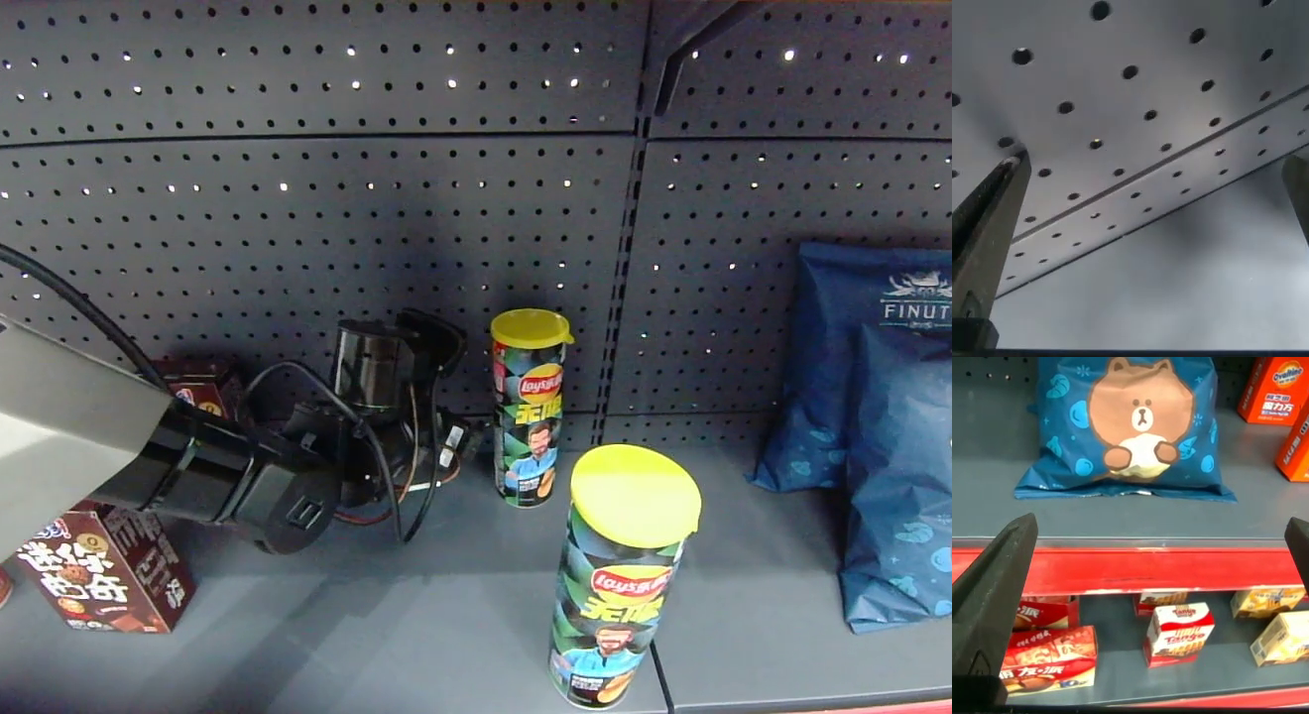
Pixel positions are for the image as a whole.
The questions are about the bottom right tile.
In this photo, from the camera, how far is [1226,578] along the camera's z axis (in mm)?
303

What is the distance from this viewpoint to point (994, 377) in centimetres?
43.7

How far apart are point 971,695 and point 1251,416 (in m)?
0.525

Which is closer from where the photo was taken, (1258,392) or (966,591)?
(966,591)

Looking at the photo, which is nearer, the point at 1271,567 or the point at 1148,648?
the point at 1271,567

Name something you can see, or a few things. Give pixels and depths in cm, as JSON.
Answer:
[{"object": "bear", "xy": [1128, 427], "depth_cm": 28.3}]

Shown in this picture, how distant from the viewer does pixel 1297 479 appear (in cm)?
38.4

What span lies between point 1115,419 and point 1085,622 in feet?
1.620

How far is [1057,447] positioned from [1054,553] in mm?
93

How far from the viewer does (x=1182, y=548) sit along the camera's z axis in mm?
285

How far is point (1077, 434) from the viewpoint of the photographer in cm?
27.9

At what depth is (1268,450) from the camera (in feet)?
1.437

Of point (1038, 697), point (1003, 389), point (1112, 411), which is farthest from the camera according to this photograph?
point (1038, 697)

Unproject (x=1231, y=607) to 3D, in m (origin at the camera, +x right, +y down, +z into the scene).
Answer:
(0.235, 0.167, 0.748)

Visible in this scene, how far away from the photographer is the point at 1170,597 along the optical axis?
0.651m

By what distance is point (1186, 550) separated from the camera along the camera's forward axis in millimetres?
285

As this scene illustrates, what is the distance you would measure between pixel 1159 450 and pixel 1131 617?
47.4 cm

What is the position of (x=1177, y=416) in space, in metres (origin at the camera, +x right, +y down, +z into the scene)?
(0.043, -0.107, 0.291)
